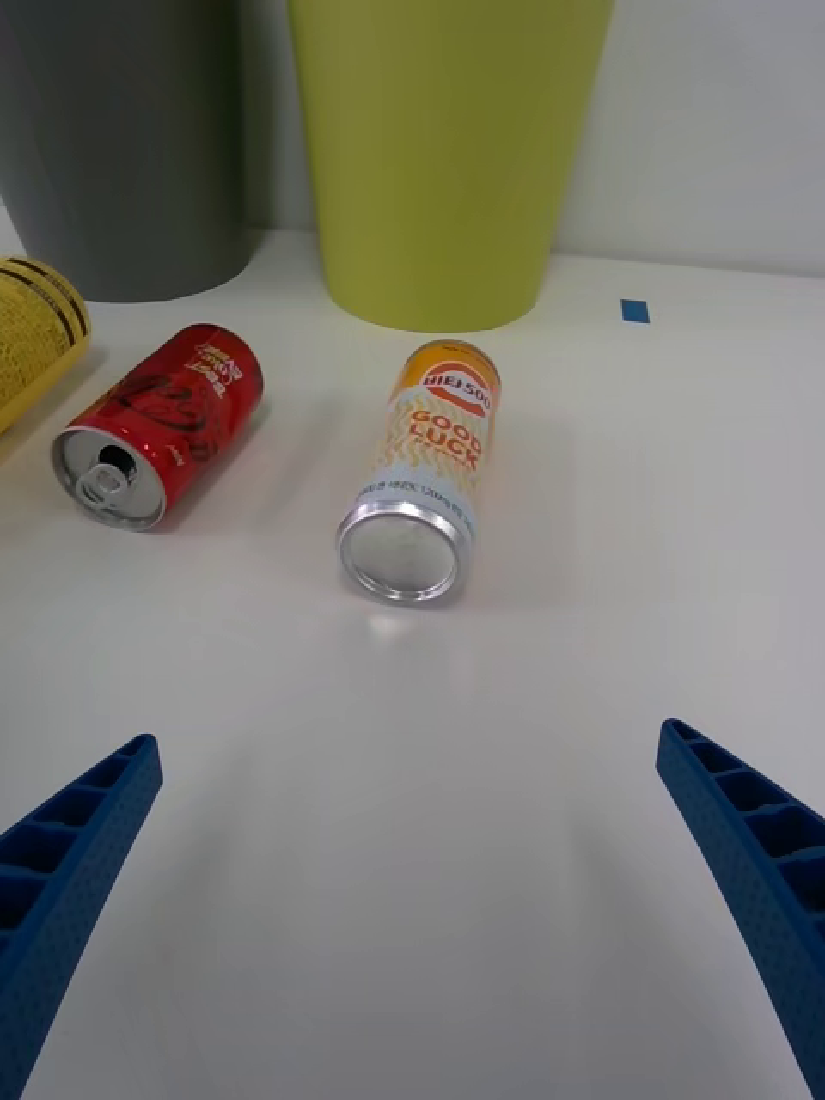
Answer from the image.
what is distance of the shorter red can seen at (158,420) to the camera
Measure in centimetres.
28.0
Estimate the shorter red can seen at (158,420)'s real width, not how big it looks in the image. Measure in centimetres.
5.3
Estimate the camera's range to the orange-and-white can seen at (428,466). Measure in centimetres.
25.6
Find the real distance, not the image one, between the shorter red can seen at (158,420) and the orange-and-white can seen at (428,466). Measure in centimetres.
11.7
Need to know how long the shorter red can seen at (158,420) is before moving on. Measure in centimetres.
11.1
